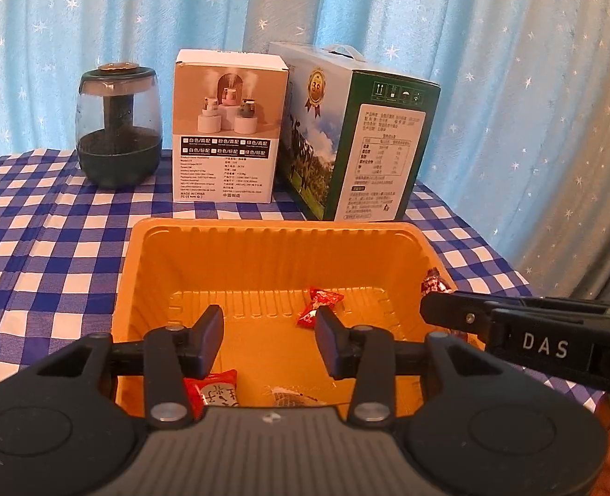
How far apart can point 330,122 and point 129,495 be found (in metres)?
0.378

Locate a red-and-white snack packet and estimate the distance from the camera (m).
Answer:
(213, 392), 0.213 m

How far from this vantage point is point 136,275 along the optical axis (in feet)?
0.759

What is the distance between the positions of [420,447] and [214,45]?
77.6cm

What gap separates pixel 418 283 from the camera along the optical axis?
324 millimetres

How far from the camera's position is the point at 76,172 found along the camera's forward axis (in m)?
0.446

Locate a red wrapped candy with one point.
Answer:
(325, 296)

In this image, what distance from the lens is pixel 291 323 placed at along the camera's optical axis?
312mm

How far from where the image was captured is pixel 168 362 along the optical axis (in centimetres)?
7.7

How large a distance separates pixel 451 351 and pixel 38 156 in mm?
659

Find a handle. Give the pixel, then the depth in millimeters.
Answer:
(347, 51), 421 millimeters

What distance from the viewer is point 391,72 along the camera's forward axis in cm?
33.8

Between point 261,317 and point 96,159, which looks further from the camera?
point 96,159

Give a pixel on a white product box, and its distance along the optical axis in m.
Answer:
[229, 127], 0.396 m

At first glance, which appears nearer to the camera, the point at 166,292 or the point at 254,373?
the point at 254,373

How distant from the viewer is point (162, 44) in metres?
0.567

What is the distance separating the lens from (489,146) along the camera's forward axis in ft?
2.447

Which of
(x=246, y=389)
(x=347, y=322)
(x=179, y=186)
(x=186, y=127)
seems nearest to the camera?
(x=246, y=389)

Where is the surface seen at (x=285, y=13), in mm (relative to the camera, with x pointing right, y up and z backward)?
(-25, 396, -490)

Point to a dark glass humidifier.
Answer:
[120,125]

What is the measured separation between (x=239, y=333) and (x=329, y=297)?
0.092 metres

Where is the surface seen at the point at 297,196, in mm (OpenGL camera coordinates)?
(-10, 71, -474)

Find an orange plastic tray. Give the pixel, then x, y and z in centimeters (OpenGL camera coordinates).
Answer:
(271,244), at (-3.0, 0.4, -31.2)
